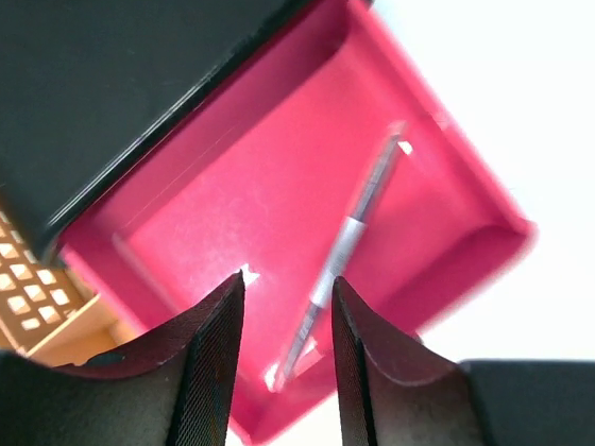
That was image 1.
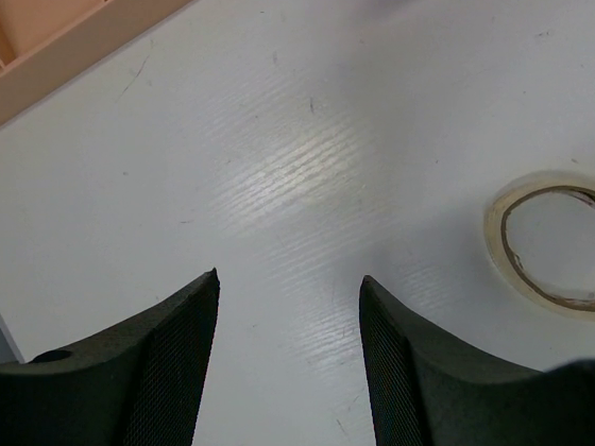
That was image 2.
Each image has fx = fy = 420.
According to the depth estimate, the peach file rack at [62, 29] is 28cm from the camera.
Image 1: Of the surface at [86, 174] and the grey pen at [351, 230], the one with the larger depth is the grey pen at [351, 230].
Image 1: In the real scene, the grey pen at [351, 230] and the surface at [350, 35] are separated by 9cm, point to point.
